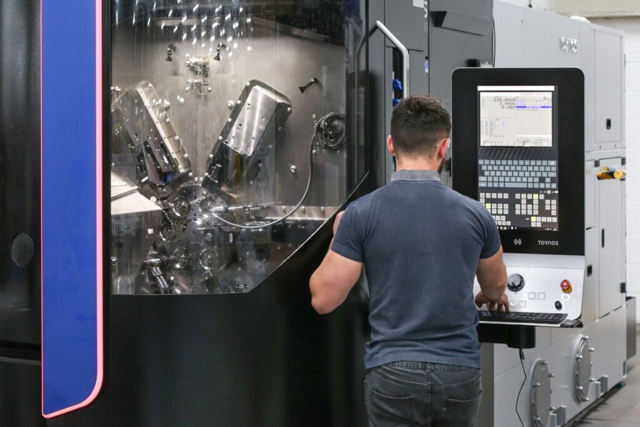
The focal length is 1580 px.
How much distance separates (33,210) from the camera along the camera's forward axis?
3989 mm

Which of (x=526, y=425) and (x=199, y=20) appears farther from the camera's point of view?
(x=526, y=425)

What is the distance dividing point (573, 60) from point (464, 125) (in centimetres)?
257

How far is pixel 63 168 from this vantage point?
3583 millimetres

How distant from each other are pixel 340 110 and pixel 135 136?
68 centimetres

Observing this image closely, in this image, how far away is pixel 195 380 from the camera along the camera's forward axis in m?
4.42

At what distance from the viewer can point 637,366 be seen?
33.8 ft

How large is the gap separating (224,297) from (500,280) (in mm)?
770

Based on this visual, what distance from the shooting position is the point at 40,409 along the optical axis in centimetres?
428

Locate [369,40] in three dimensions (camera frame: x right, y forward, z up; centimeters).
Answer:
(15, 483, 53)

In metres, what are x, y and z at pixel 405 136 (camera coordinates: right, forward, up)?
(0.21, 3.94, 0.19)

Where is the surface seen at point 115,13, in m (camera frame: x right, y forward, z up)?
(-0.57, 4.43, 0.56)

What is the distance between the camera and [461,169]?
520 centimetres

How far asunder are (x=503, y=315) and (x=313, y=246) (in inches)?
26.5

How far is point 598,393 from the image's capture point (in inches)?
325

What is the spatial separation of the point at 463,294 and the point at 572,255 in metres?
1.29

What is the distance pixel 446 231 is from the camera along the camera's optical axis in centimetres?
383

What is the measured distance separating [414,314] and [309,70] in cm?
118

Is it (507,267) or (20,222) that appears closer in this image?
(20,222)

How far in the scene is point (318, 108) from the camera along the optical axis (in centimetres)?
481

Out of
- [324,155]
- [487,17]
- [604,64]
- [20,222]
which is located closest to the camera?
[20,222]

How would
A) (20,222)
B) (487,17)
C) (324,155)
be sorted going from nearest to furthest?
(20,222)
(324,155)
(487,17)

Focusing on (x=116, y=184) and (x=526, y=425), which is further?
(x=526, y=425)
